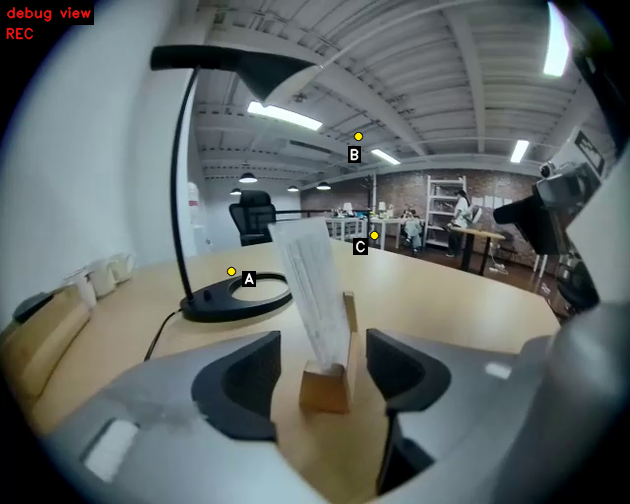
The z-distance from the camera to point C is 5106 mm.
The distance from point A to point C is 5296 mm.
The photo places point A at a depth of 360 mm.
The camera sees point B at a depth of 3182 mm.
